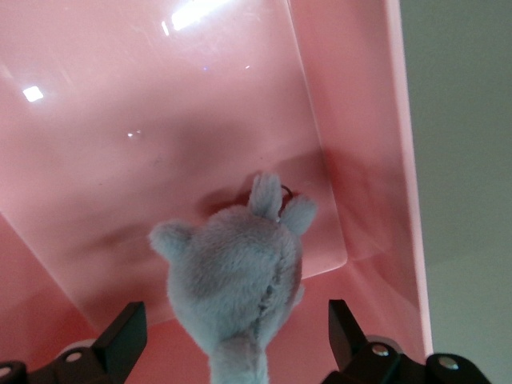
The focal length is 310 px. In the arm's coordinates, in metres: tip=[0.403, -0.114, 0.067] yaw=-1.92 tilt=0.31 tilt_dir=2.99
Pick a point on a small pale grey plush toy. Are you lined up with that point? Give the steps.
Small pale grey plush toy: pixel (234, 288)
Where the gripper would land: (237, 305)
Error right in the picture ≈ -0.002 m
Error up in the picture ≈ 0.008 m
Picture right, in the arm's axes = (cos(yaw), sin(yaw)) = (cos(-1.92), sin(-1.92)) = (-0.342, -0.940)
Picture up, in the arm's axes = (-sin(yaw), cos(yaw)) = (0.940, -0.342)
Move = error right × picture right + error up × picture up = -0.002 × (-0.342, -0.940) + 0.008 × (0.940, -0.342) = (0.008, -0.001) m
Goal = tip + move = (0.403, -0.114) + (0.008, -0.001) = (0.411, -0.115) m
Distance to move = √(0.008² + (-0.001)²) = 0.008 m
Lined up (within 0.02 m)? 0.008 < 0.02, so yes
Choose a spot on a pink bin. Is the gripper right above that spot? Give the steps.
Pink bin: pixel (145, 110)
Where the gripper would land: (237, 305)
Error right in the picture ≈ -0.052 m
Error up in the picture ≈ 0.092 m
Picture right, in the arm's axes = (cos(yaw), sin(yaw)) = (cos(-1.92), sin(-1.92)) = (-0.342, -0.940)
Picture up, in the arm's axes = (-sin(yaw), cos(yaw)) = (0.940, -0.342)
Move = error right × picture right + error up × picture up = -0.052 × (-0.342, -0.940) + 0.092 × (0.940, -0.342) = (0.104, 0.017) m
Goal = tip + move = (0.403, -0.114) + (0.104, 0.017) = (0.507, -0.097) m
Distance to move = √(0.104² + 0.017²) = 0.105 m
Lined up (within 0.02 m)? 0.105 ≥ 0.02, so no
